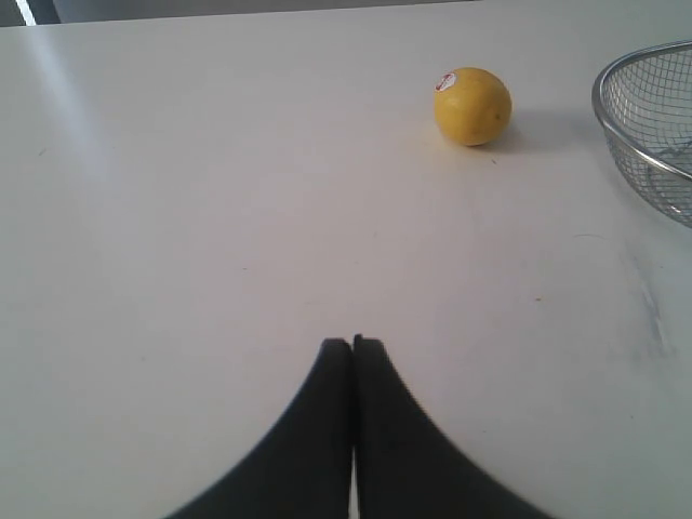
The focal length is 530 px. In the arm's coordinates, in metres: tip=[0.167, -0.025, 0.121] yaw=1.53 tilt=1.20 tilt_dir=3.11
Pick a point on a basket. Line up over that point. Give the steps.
Basket: pixel (649, 108)
Going straight down, the gripper lands: below the picture
Gap right in the picture ≈ 0.224 m
Gap up in the picture ≈ 0.294 m
Picture right, in the arm's axes = (cos(yaw), sin(yaw)) = (cos(1.53), sin(1.53)) = (0.041, 0.999)
Picture up, in the arm's axes = (-sin(yaw), cos(yaw)) = (-0.999, 0.041)
Move = gap right × picture right + gap up × picture up = 0.224 × (0.041, 0.999) + 0.294 × (-0.999, 0.041) = (-0.285, 0.236) m
Goal = tip + move = (0.167, -0.025) + (-0.285, 0.236) = (-0.118, 0.211) m
Distance to move = √((-0.285)² + 0.236²) = 0.370 m
Lined up before moving (within 0.02 m)? 0.370 ≥ 0.02, so no
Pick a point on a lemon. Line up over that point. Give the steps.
Lemon: pixel (476, 108)
Going straight down, the gripper lands: below the picture
Gap right in the picture ≈ 0.092 m
Gap up in the picture ≈ 0.277 m
Picture right, in the arm's axes = (cos(yaw), sin(yaw)) = (cos(1.53), sin(1.53)) = (0.041, 0.999)
Picture up, in the arm's axes = (-sin(yaw), cos(yaw)) = (-0.999, 0.041)
Move = gap right × picture right + gap up × picture up = 0.092 × (0.041, 0.999) + 0.277 × (-0.999, 0.041) = (-0.273, 0.103) m
Goal = tip + move = (0.167, -0.025) + (-0.273, 0.103) = (-0.106, 0.078) m
Distance to move = √((-0.273)² + 0.103²) = 0.292 m
Lined up before moving (within 0.02 m)? 0.292 ≥ 0.02, so no
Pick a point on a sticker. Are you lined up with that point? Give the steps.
Sticker: pixel (446, 81)
Going straight down, the gripper lands: below the picture
Gap right in the picture ≈ 0.073 m
Gap up in the picture ≈ 0.306 m
Picture right, in the arm's axes = (cos(yaw), sin(yaw)) = (cos(1.53), sin(1.53)) = (0.041, 0.999)
Picture up, in the arm's axes = (-sin(yaw), cos(yaw)) = (-0.999, 0.041)
Move = gap right × picture right + gap up × picture up = 0.073 × (0.041, 0.999) + 0.306 × (-0.999, 0.041) = (-0.303, 0.085) m
Goal = tip + move = (0.167, -0.025) + (-0.303, 0.085) = (-0.136, 0.060) m
Distance to move = √((-0.303)² + 0.085²) = 0.315 m
Lined up (within 0.02 m)? 0.315 ≥ 0.02, so no
